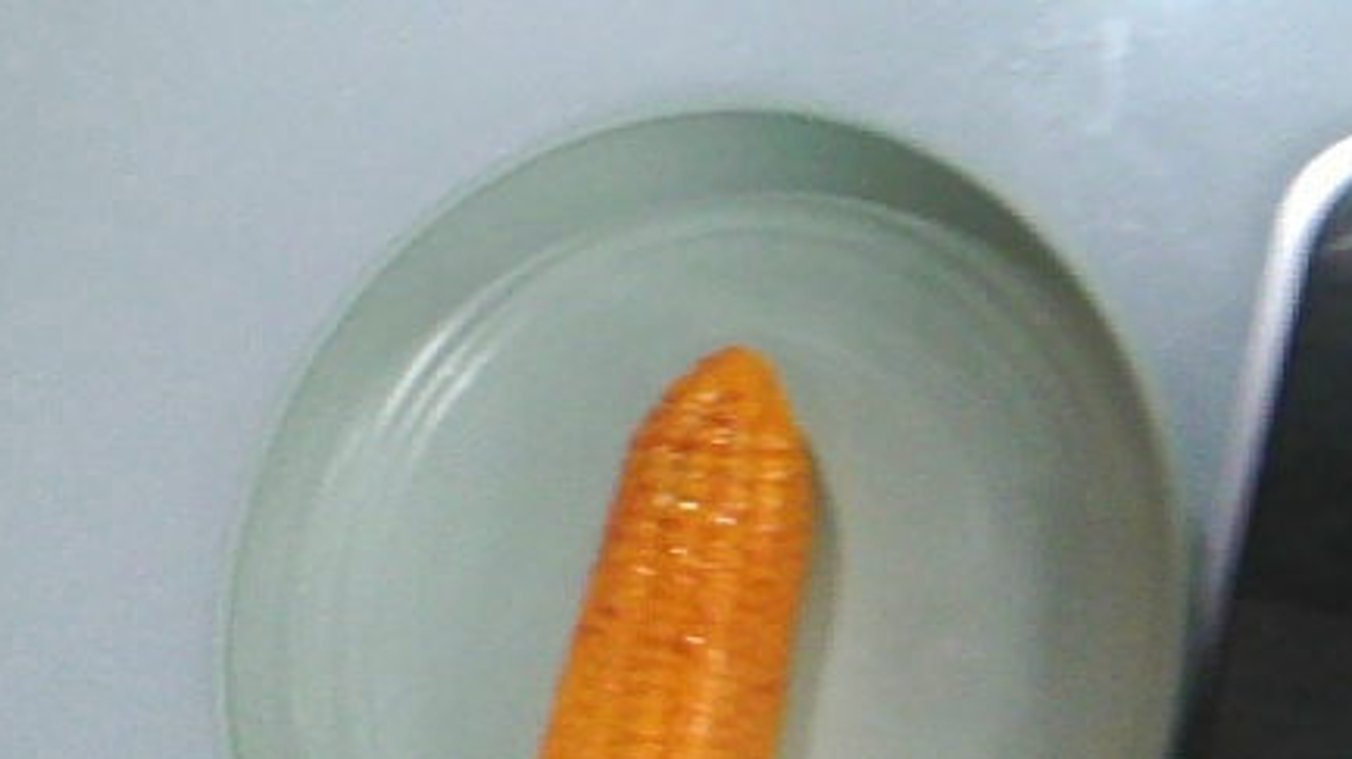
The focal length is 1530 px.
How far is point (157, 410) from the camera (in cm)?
35.7
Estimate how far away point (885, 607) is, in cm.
29.4
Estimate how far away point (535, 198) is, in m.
0.310
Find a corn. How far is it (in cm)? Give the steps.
Pixel: (666, 716)
Opposite edges: (555, 705), (777, 743)
Span in the image = √((777 - 555)² + (743 - 705)²) = 225 px
Physical span ≈ 4.0 cm
Depth = focal length · physical span / span in the image = 1530 · 4.0 / 225 = 27.2 cm
